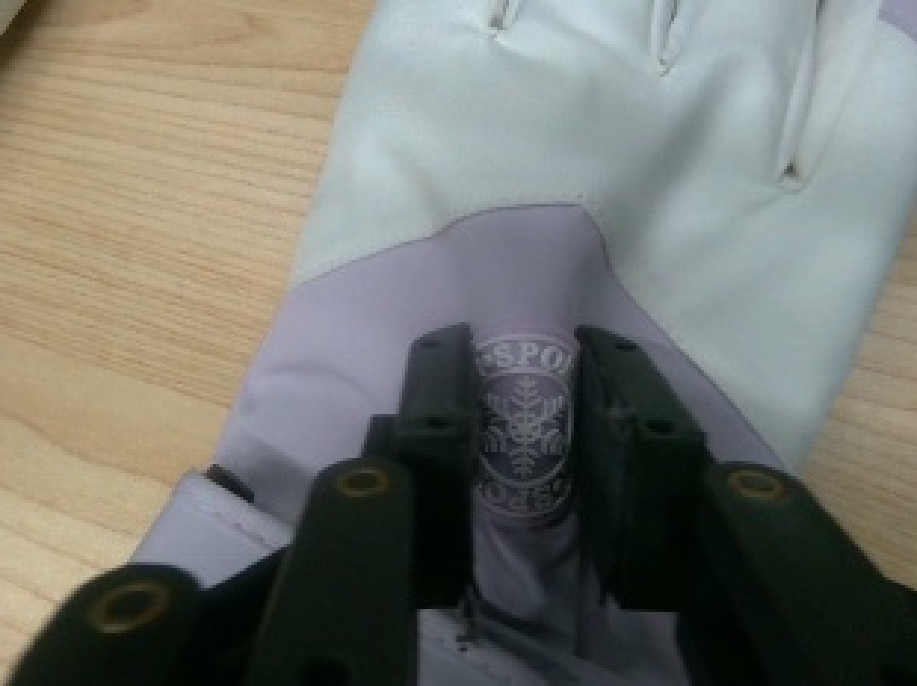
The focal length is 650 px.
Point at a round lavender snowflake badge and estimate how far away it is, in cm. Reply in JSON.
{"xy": [525, 362], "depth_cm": 8.4}
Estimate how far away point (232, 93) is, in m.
0.160
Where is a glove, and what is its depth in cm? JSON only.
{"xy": [634, 170], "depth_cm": 9.4}
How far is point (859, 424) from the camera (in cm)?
12.4
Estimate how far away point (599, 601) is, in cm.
7.6
